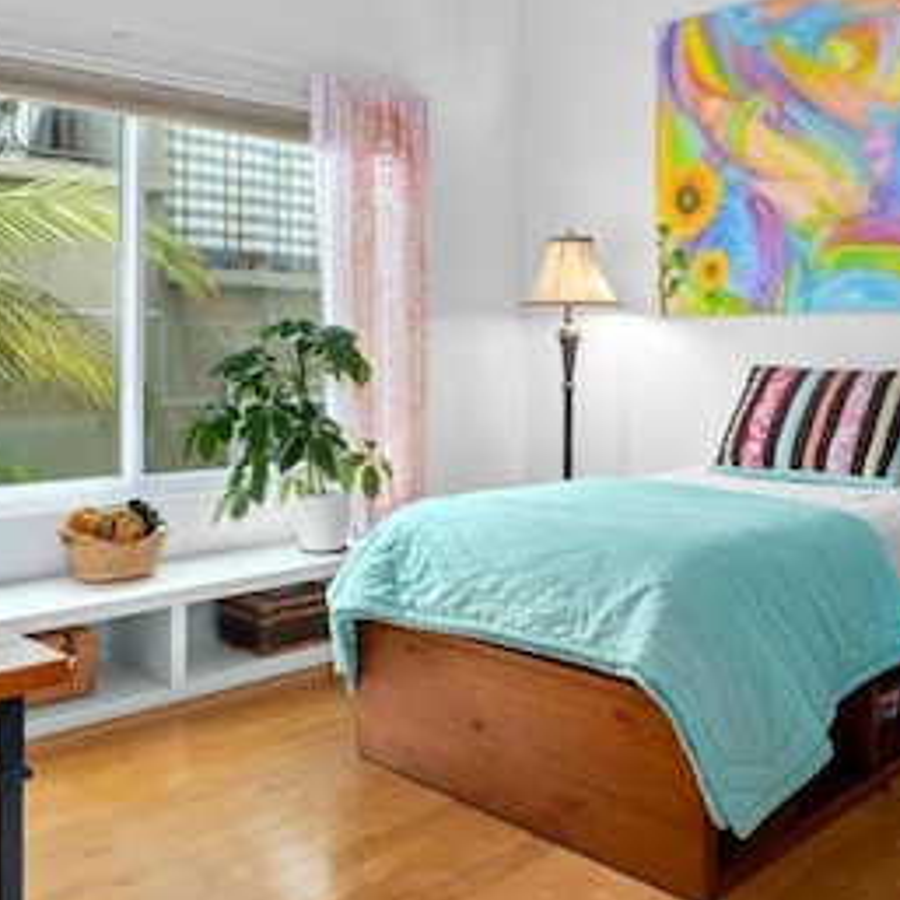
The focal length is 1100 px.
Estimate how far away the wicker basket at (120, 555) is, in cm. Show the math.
Endpoints: (63, 553), (163, 550)
Physical size ≈ 28.9 cm
Size in the image = √((163 - 63)² + (553 - 550)²) = 100 px
Distance from the camera = focal length × physical size / size in the image = 1100 × 28.9 / 100 = 317.9 cm
